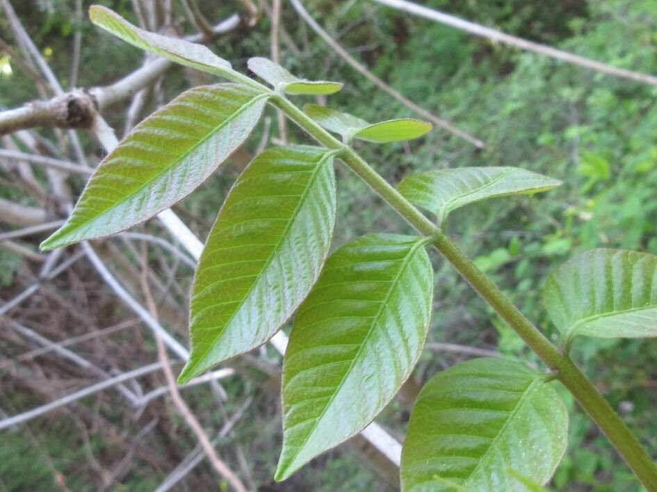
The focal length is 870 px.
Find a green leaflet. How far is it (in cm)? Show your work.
Location: (352, 342)
Endpoints: (284, 478), (407, 236)
Span in the image = √((407 - 284)² + (478 - 236)²) = 271 px
Physical span ≈ 7.0 cm
Distance = focal length × physical span / span in the image = 870 × 7.0 / 271 = 22.5 cm
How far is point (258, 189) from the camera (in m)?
0.23
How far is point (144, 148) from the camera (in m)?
0.23
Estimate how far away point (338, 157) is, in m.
0.24
